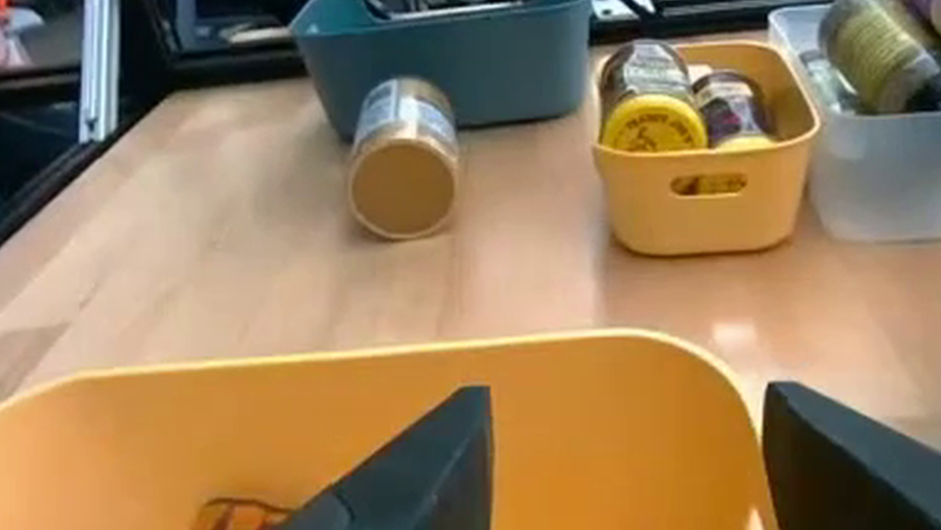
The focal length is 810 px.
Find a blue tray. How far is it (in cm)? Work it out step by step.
Location: (508, 70)
Edges: (310, 70), (590, 36)
Span in pixels = sqrt((590 - 310)**2 + (70 - 36)**2) = 282 px
Real span ~ 18.9 cm
Distance = focal length * real span / span in pixels = 810 * 18.9 / 282 = 54.3 cm
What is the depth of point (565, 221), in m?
0.44
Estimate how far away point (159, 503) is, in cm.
24.9
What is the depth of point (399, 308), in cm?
38.0
